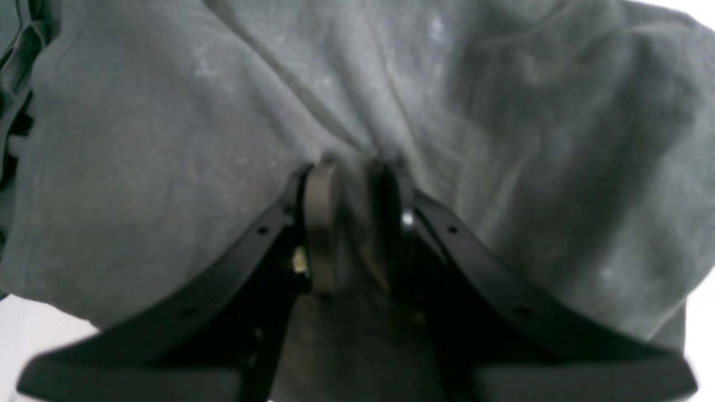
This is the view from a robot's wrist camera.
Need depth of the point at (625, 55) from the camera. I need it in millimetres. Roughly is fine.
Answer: It's about 99mm away.
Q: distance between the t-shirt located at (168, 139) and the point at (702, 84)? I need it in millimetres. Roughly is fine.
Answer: Around 179mm.
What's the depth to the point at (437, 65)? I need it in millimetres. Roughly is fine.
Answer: About 111mm from the camera.
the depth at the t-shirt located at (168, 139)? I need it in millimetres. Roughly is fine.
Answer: I'd say 114mm.
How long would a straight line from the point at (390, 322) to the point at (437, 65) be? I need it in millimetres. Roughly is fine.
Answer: About 93mm, straight-line.
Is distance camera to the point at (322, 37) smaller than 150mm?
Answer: Yes.
